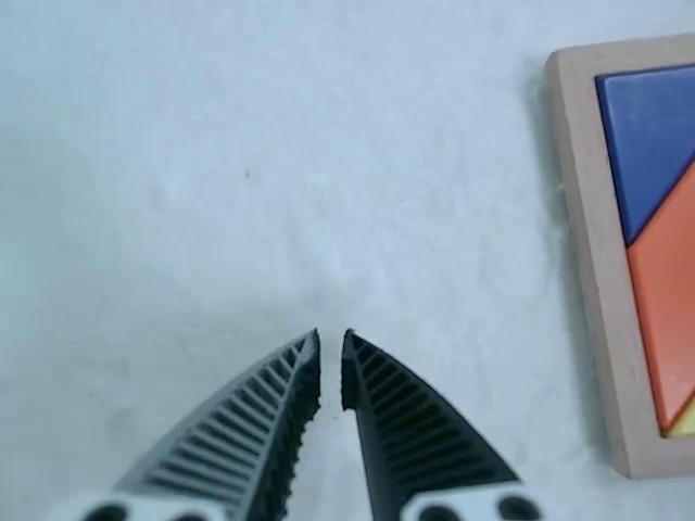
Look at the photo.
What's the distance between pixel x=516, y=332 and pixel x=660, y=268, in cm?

Approximately 4.1 centimetres

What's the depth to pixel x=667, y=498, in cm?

Approximately 13.6 centimetres

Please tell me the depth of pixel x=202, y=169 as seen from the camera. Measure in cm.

Approximately 15.1 centimetres

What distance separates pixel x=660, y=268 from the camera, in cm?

Approximately 13.0 centimetres

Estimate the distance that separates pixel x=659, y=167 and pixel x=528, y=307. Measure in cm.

Approximately 5.1 centimetres

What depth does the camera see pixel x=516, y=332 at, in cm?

Approximately 14.2 centimetres

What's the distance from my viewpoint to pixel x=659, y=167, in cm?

Approximately 13.3 centimetres

